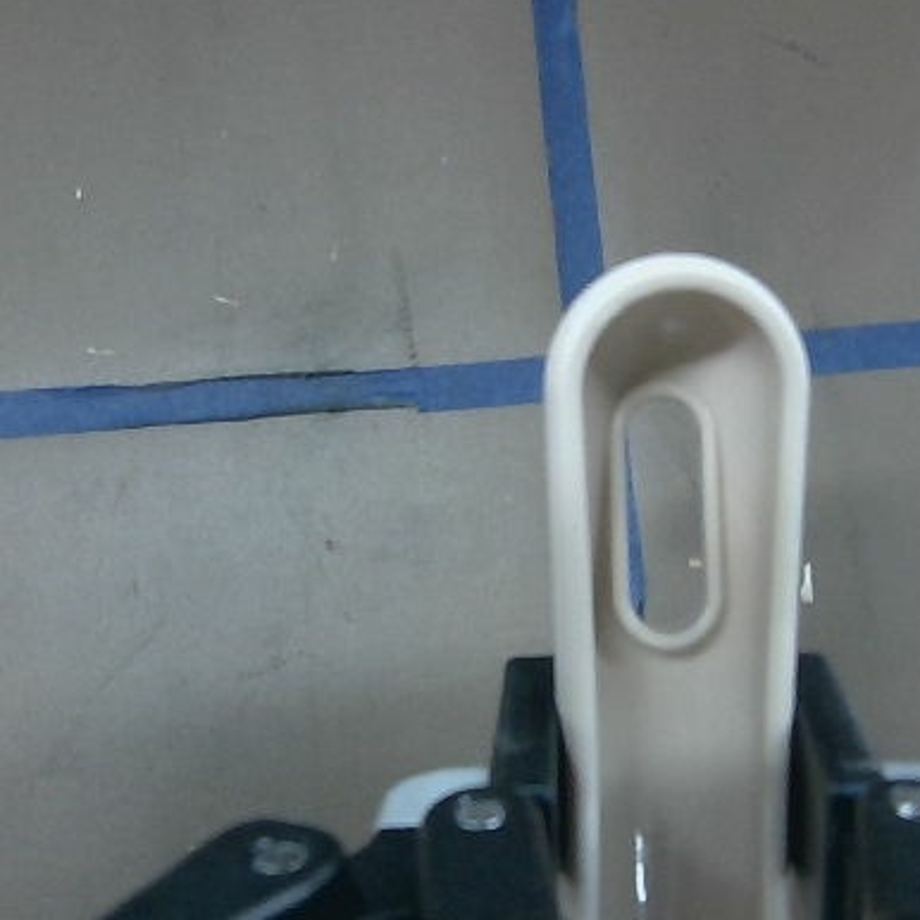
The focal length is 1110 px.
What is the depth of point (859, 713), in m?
0.224
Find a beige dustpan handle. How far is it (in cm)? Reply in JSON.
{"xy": [675, 711], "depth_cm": 15.8}
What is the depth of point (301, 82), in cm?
24.6
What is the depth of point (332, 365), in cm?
23.5
